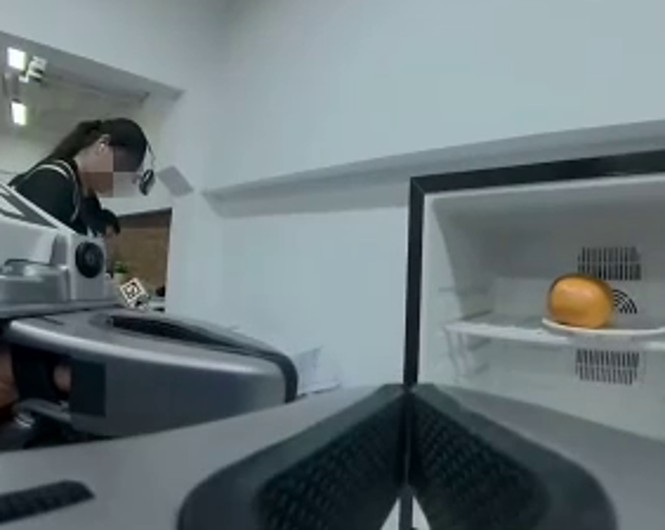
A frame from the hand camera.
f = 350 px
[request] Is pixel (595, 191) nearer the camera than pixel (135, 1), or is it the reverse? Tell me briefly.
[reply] Looks like pixel (595, 191).
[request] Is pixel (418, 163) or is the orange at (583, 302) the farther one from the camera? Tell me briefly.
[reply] Pixel (418, 163) is the farther one.
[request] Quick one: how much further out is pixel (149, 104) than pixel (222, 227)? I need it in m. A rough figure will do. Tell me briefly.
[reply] Close to 0.4 m.
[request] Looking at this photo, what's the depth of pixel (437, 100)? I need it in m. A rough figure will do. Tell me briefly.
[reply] 1.1 m from the camera.
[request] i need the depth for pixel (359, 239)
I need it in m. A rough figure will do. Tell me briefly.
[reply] About 1.4 m.
